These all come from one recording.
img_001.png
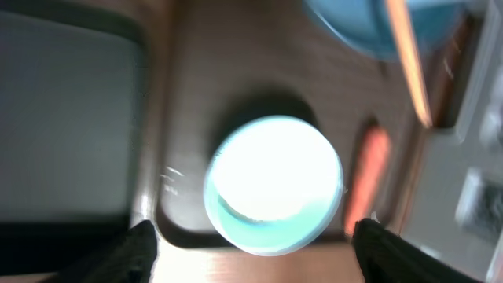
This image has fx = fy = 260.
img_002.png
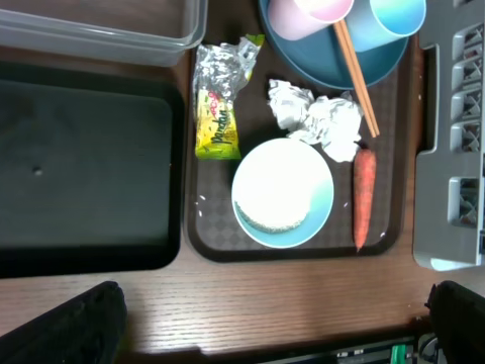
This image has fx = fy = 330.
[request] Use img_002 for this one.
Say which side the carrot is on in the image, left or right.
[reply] right
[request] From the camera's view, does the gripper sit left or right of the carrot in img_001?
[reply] left
